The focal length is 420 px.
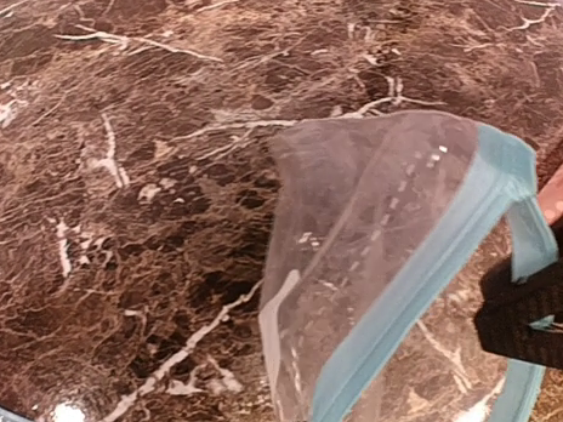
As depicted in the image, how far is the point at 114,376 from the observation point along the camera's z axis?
22.3 centimetres

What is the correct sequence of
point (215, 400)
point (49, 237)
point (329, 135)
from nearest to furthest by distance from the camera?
point (215, 400), point (49, 237), point (329, 135)

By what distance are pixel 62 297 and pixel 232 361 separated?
117mm

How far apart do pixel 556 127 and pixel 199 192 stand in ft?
1.131

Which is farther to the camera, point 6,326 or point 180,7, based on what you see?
point 180,7

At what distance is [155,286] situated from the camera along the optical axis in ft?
0.818

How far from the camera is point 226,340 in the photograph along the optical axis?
240mm

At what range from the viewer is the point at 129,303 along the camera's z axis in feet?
0.797

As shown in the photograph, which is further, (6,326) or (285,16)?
(285,16)

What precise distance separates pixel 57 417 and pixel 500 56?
50.3 centimetres

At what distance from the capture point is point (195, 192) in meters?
0.279

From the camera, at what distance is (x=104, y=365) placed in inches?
8.86

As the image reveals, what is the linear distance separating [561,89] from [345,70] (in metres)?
0.259

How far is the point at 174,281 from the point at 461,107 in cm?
28.0

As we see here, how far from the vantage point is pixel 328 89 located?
33.0 cm

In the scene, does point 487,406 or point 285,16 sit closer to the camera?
point 487,406

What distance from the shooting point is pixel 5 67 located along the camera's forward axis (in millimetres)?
314

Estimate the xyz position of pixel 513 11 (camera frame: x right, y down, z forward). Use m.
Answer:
(0.292, -0.257, 0.431)

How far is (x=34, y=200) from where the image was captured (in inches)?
10.39

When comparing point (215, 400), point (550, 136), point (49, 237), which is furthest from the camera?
point (550, 136)

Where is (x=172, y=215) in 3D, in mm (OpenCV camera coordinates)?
(-72, 3, 271)

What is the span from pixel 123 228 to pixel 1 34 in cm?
27.1

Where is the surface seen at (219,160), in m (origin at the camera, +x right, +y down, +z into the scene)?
(-0.044, -0.036, 0.291)
